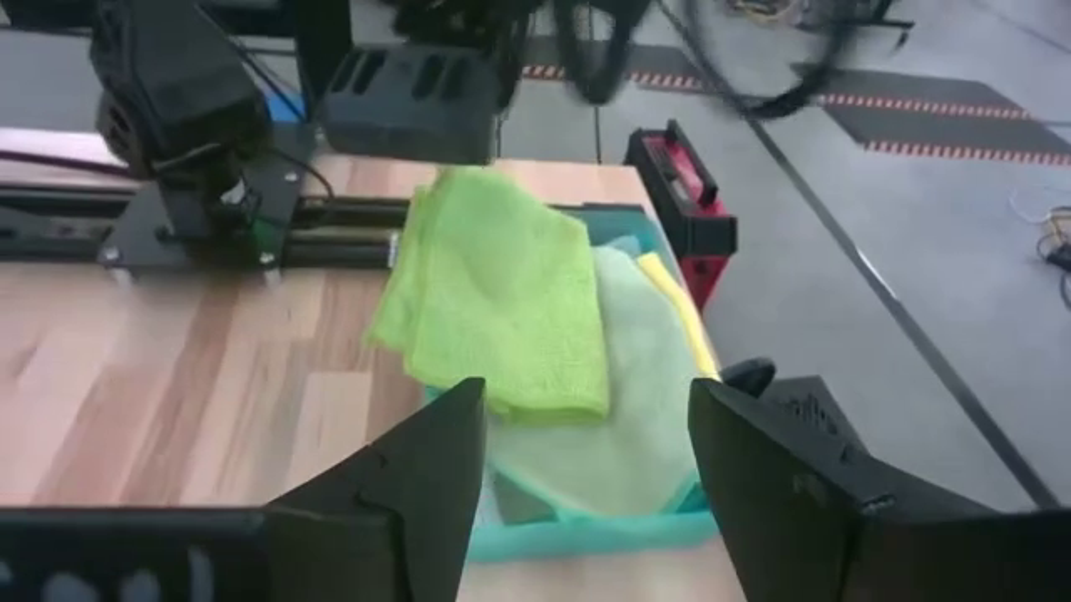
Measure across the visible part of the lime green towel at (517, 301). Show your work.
True span ≈ 13.7 cm
Endpoints: (398, 261), (600, 330)
Span in the image = √((600 − 398)² + (330 − 261)²) = 213 px
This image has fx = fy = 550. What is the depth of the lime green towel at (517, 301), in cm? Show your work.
Distance = focal length × true span / span in the image = 550 × 13.7 / 213 = 35.4 cm
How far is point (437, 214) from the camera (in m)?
0.370
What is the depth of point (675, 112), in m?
2.620
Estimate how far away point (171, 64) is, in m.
0.322
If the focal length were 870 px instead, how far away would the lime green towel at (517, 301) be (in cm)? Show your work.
Distance = focal length × true span / span in the image = 870 × 13.7 / 213 = 56.0 cm
